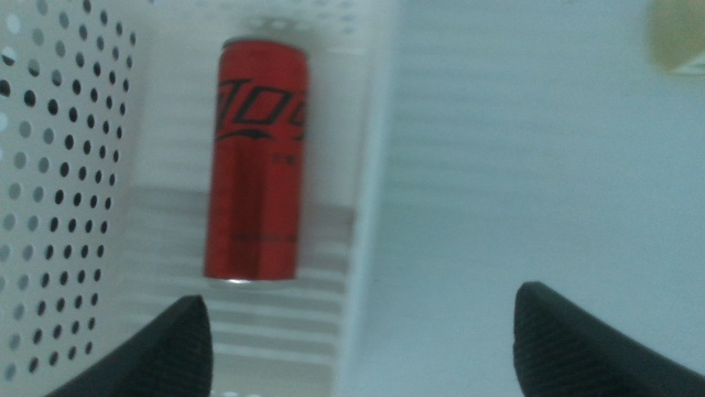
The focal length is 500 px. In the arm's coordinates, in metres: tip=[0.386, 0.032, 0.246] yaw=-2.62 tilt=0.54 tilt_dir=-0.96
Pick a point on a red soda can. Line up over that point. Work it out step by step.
Red soda can: pixel (257, 165)
Where the gripper would land: (383, 291)
Gap right in the picture ≈ -0.068 m
Gap up in the picture ≈ 0.075 m
Picture right, in the arm's axes = (cos(yaw), sin(yaw)) = (cos(-2.62), sin(-2.62)) = (-0.867, -0.498)
Picture up, in the arm's axes = (-sin(yaw), cos(yaw)) = (0.498, -0.867)
Move = gap right * picture right + gap up * picture up = -0.068 * (-0.867, -0.498) + 0.075 * (0.498, -0.867) = (0.096, -0.031) m
Goal = tip + move = (0.386, 0.032) + (0.096, -0.031) = (0.482, 0.001) m
Length of the move = sqrt(0.096^2 + (-0.031)^2) = 0.101 m
Lined up to begin with (within 0.02 m)? 0.101 >= 0.02, so no
